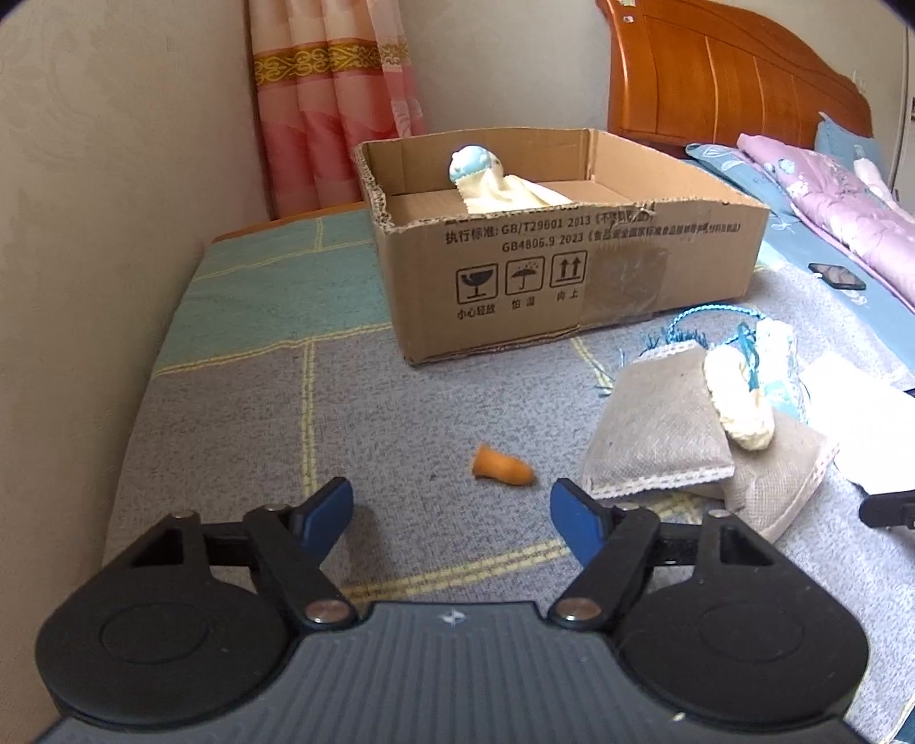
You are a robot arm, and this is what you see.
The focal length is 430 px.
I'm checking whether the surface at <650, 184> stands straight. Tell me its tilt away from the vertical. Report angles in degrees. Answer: 0
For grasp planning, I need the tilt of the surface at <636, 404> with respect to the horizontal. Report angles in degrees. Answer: 48
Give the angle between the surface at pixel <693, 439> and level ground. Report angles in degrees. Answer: 42
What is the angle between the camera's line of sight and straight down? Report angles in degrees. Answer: 47
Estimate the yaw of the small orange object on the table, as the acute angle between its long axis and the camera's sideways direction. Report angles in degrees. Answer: 15
